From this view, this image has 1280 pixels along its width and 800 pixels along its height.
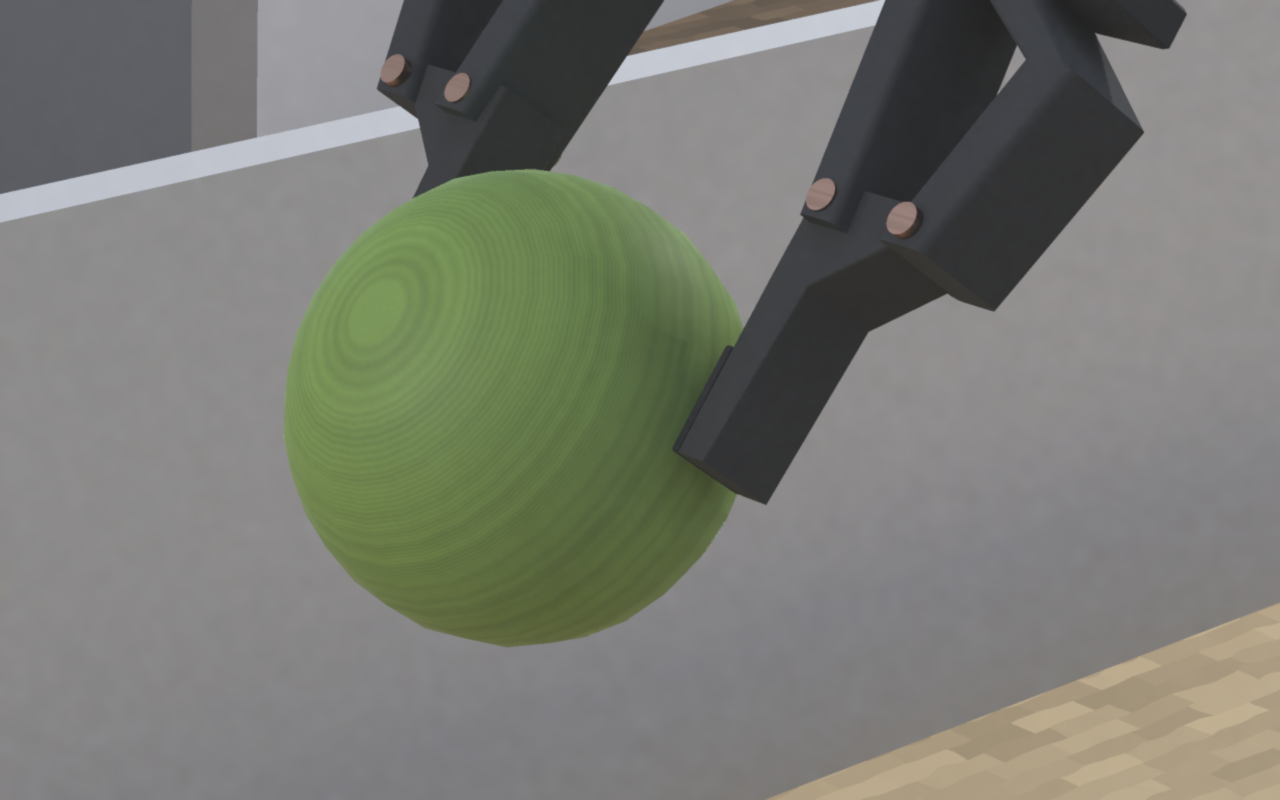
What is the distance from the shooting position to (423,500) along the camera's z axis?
554 millimetres

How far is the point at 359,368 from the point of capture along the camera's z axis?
1.833ft

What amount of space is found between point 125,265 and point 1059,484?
43.2 centimetres

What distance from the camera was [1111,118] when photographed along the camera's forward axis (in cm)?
54.5

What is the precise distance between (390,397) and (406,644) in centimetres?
76.4

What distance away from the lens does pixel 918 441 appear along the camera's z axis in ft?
4.77

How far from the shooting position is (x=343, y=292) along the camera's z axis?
0.57m

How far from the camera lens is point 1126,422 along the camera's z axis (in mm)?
1530

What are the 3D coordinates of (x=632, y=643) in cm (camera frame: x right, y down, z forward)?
(-0.2, 7.7, 138.3)

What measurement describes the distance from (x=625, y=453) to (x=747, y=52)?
802mm

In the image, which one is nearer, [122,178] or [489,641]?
[489,641]

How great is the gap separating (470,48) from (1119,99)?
0.12 m

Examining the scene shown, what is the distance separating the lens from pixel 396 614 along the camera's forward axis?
4.287 ft

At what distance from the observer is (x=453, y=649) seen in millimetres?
1328

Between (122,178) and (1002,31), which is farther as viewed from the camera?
(122,178)

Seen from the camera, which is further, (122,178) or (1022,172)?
(122,178)

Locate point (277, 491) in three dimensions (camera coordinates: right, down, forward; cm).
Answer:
(-10.4, 2.6, 125.9)

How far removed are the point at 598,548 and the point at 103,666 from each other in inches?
27.28

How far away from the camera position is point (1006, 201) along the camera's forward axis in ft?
1.78

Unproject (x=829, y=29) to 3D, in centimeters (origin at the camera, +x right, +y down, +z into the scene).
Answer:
(5.9, -11.6, 137.5)

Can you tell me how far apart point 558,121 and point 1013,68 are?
2.727 feet
